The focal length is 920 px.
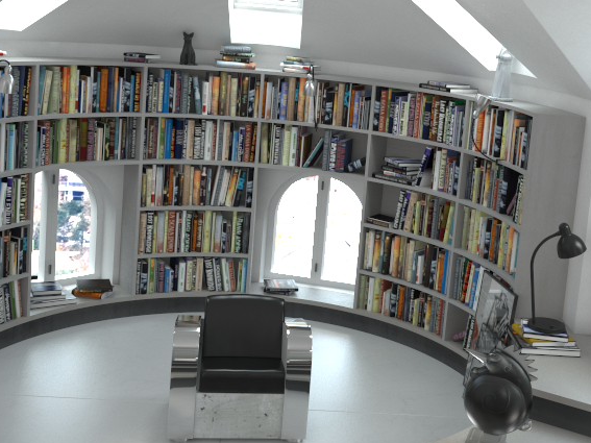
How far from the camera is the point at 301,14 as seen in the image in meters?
7.58

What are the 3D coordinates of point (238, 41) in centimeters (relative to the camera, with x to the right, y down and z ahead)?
(-48, -150, 764)

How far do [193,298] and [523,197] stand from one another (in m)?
3.12

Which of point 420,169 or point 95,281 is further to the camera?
point 95,281

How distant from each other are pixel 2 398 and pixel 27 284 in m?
1.11

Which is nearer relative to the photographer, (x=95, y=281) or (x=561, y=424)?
(x=561, y=424)

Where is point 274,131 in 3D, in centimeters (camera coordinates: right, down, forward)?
(-17, -74, 766)

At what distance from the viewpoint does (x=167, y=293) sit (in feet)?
25.6

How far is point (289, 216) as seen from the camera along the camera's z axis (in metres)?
31.4

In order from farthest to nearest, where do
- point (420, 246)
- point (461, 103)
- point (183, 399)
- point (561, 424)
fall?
point (420, 246) > point (461, 103) > point (183, 399) > point (561, 424)

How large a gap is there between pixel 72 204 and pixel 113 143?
20185mm

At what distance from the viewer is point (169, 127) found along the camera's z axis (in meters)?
7.54

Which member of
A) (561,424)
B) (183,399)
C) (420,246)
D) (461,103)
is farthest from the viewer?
(420,246)

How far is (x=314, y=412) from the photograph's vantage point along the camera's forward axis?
20.2 ft

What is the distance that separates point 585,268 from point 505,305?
640 millimetres

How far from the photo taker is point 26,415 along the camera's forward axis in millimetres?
5918

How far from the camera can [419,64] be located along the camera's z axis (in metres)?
7.31

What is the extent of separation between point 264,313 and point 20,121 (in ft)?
7.45

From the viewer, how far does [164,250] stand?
7751 millimetres

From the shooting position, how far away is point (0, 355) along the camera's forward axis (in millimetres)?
6789

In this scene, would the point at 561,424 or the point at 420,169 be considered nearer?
the point at 561,424

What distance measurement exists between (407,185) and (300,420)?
230 centimetres

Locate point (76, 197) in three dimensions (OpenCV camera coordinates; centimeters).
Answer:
(-619, -72, 2701)
